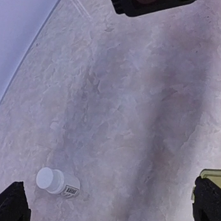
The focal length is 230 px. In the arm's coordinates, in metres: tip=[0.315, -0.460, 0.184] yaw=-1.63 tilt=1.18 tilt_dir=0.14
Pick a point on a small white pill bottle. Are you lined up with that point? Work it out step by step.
Small white pill bottle: pixel (56, 181)
Where the gripper would land if it went straight down: (179, 213)
Offset right in the image: about -0.133 m
Offset up in the image: about 0.046 m
Image right, in the arm's axes = (cos(yaw), sin(yaw)) = (cos(-1.63), sin(-1.63)) = (-0.059, -0.998)
Image up, in the arm's axes = (-sin(yaw), cos(yaw)) = (0.998, -0.059)
Move = offset right * image right + offset up * image up = -0.133 * (-0.059, -0.998) + 0.046 * (0.998, -0.059) = (0.054, 0.130) m
Target = tip + move = (0.315, -0.460) + (0.054, 0.130) = (0.369, -0.330) m
Distance to move = sqrt(0.054^2 + 0.130^2) = 0.141 m
Lined up (within 0.02 m)? 0.141 >= 0.02, so no
